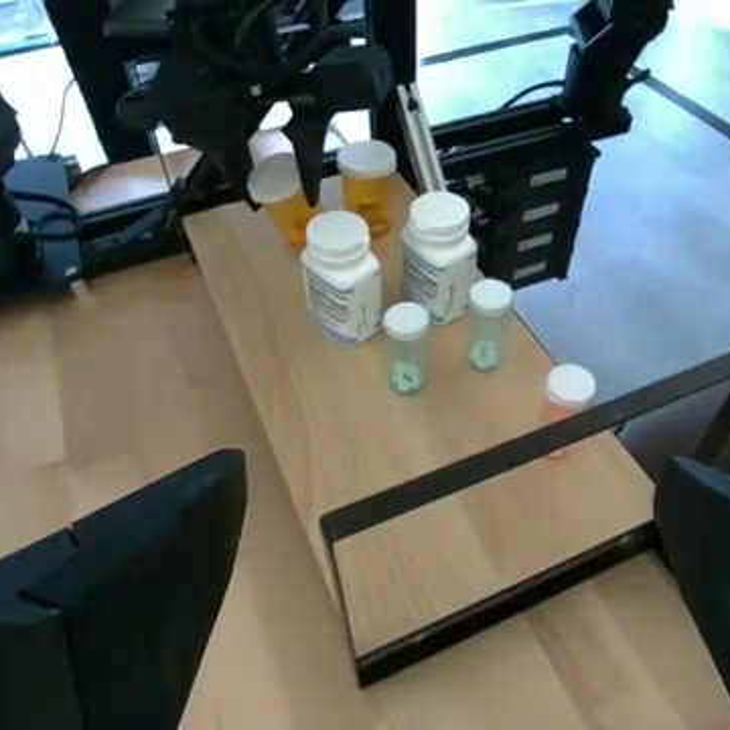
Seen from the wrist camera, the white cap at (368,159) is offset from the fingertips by 3.1 centimetres left.
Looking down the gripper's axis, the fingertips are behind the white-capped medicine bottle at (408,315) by 28.5 centimetres.
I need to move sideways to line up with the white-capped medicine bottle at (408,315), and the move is 0.2 centimetres left.
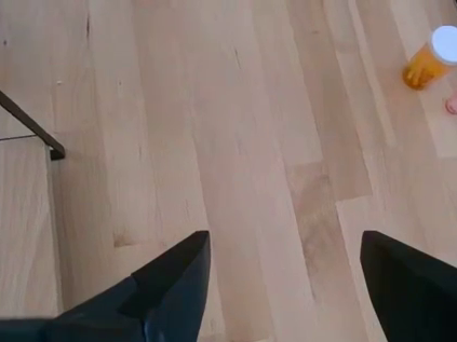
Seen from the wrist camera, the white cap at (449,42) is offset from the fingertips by 20.3 centimetres right.
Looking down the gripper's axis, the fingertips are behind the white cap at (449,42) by 31.4 centimetres.
